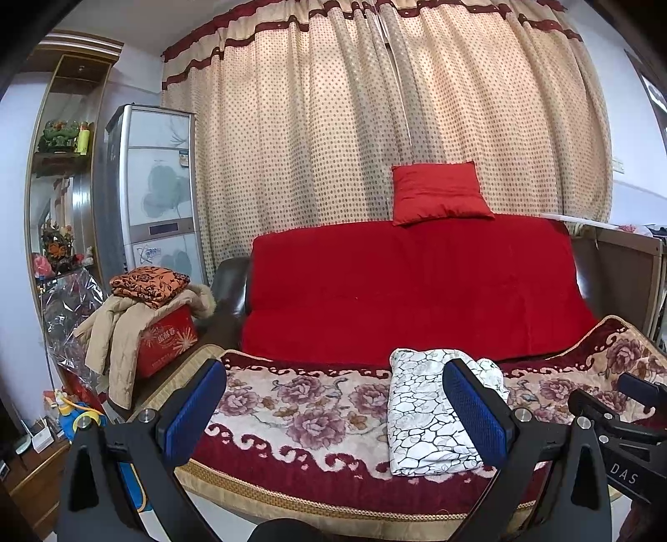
Query: Pixel (251, 111) and the red box at (167, 338): which is further from the camera?
Result: pixel (251, 111)
Query: Looking at this photo, is the orange folded cloth at (150, 284) or the tall cabinet at (159, 196) farther from where the picture was taken?
Result: the tall cabinet
Query: Please tell me the depth of pixel (278, 335) as seen from the camera.
Result: 95.5 cm
Query: Please tell me the depth of pixel (398, 391) as seen from the camera.
Result: 54.0 cm
